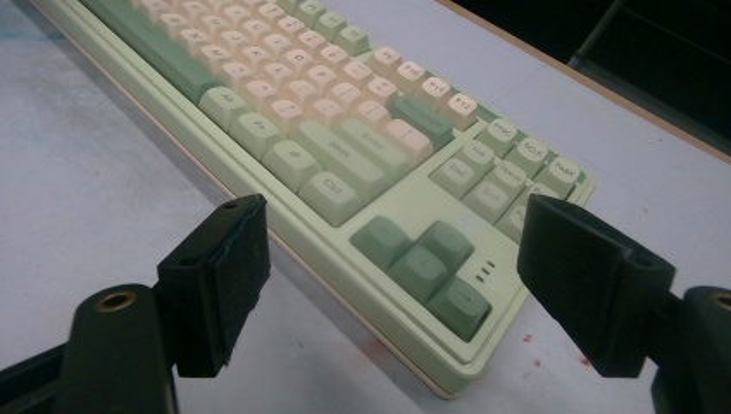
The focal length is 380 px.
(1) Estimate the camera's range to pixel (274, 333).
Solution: approx. 13.9 centimetres
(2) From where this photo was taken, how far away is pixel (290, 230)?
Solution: approx. 15.2 centimetres
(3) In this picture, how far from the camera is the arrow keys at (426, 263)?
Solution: approx. 14.1 centimetres
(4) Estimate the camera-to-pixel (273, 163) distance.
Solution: approx. 16.2 centimetres
